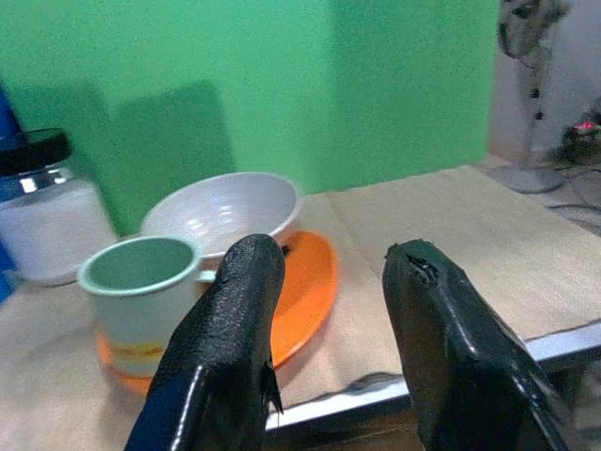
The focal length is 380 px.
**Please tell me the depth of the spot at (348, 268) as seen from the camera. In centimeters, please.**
38.4

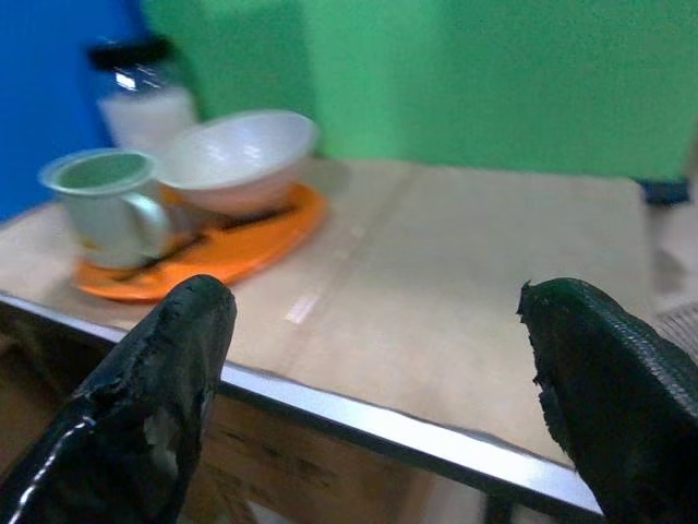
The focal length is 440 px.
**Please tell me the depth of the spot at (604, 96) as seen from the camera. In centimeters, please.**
40.4

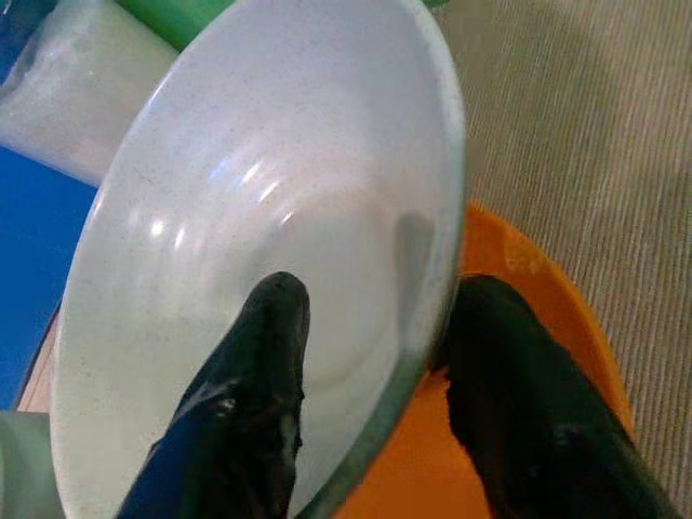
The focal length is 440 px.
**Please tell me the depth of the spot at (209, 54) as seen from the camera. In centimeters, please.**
16.6

